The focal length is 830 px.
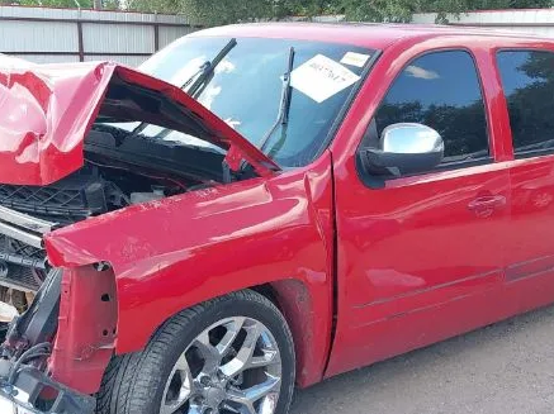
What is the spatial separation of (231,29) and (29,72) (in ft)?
5.89

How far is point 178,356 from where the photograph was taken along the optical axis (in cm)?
299

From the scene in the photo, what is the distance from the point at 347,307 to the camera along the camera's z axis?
360 cm

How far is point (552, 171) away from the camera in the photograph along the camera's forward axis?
4.55 meters

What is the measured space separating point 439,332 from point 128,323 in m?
1.99

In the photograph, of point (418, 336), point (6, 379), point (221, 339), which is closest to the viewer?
point (6, 379)

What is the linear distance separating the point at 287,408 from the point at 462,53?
1.99m

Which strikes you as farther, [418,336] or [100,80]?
[418,336]

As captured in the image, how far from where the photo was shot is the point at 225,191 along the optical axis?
3.21 meters

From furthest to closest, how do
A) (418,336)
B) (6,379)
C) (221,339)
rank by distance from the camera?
(418,336) > (221,339) > (6,379)

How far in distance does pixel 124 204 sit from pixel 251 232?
52cm

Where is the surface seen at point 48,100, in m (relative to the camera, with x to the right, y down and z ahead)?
(-0.79, -0.37, 2.88)

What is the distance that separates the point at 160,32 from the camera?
24655 millimetres

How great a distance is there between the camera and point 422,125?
355 cm

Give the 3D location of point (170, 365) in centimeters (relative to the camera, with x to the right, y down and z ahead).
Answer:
(-39, 58, 296)

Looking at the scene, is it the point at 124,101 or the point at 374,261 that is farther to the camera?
the point at 374,261

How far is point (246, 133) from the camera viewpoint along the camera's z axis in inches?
148

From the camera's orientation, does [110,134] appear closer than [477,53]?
Yes

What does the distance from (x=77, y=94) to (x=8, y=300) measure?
4.07 feet

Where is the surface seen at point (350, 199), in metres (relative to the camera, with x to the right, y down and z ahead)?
(0.31, -0.03, 3.54)

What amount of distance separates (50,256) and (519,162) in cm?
264

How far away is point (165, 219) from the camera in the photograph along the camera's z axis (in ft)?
9.67

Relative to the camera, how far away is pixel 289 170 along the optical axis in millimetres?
3442
